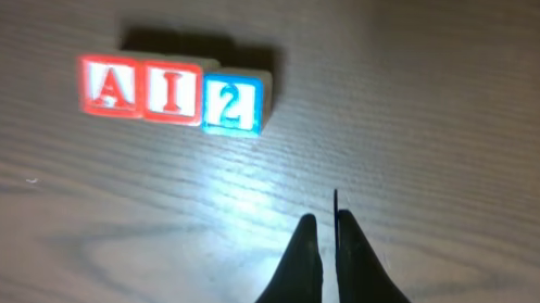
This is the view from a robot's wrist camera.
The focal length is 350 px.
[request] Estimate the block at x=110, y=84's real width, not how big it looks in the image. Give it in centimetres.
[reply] 3.2 centimetres
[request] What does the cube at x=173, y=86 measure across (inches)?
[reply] 1.1 inches
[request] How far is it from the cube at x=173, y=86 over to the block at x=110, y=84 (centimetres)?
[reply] 3.1 centimetres
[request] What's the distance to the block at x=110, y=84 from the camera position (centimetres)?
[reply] 17.1 centimetres
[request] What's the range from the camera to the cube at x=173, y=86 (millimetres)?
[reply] 171 millimetres
